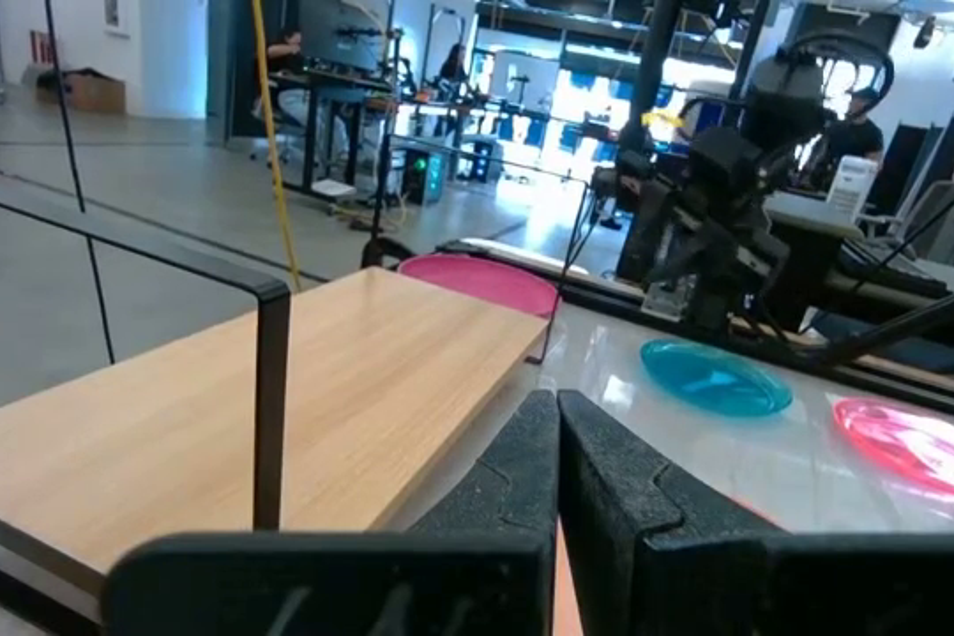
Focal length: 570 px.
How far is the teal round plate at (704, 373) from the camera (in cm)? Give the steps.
Real span ≈ 15.5 cm
Edge pixels: (641, 356), (789, 405)
Apparent span = √((789 − 641)² + (405 − 356)²) = 156 px
Depth = focal length × real span ÷ apparent span = 570 × 15.5 ÷ 156 = 56.6 cm
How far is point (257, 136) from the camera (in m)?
5.215
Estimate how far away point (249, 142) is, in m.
5.215
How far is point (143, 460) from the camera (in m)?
0.286
